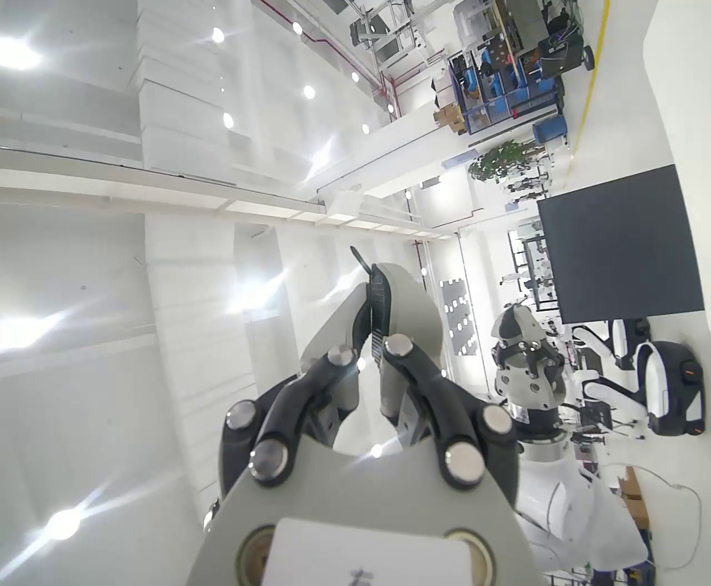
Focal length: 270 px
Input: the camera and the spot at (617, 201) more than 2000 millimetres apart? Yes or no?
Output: no
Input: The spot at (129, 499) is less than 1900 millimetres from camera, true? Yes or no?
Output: no
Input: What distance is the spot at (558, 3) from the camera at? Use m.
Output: About 2.770 metres.
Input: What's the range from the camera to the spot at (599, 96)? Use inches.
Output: Roughly 106.4 inches from the viewpoint.
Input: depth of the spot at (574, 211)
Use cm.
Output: Roughly 141.1 centimetres.
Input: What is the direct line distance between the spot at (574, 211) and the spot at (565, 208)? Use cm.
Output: Approximately 4.7 centimetres.
